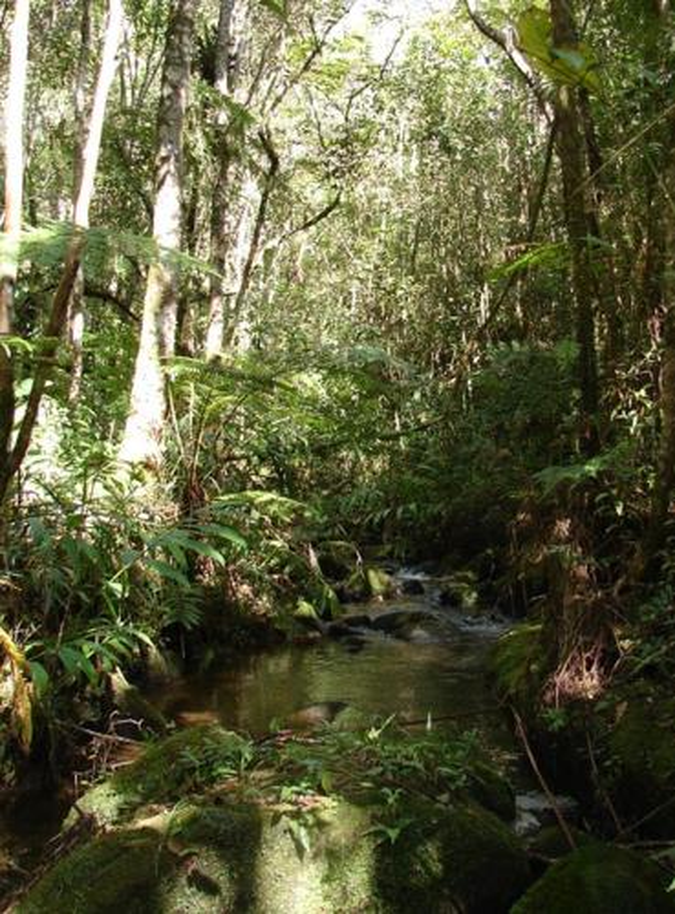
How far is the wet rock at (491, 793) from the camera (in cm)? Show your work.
Opposite edges: (467, 774), (516, 806)
Actual size ≈ 26.7 cm
Size in the image = √((516 - 467)² + (806 - 774)²) = 59 px
Focal length ≈ 890 px
Distance from the camera = focal length × actual size / size in the image = 890 × 26.7 / 59 = 402.8 cm
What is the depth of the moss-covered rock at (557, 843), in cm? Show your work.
Opposite edges: (533, 855), (581, 829)
Actual size ≈ 23.7 cm
Size in the image = √((581 - 533)² + (855 - 829)²) = 55 px
Distance from the camera = focal length × actual size / size in the image = 890 × 23.7 / 55 = 383.5 cm
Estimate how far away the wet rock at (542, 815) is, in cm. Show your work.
Opposite edges: (516, 812), (575, 812)
Actual size ≈ 30.7 cm
Size in the image = 575 - 516 = 59 px
Distance from the camera = focal length × actual size / size in the image = 890 × 30.7 / 59 = 463.1 cm
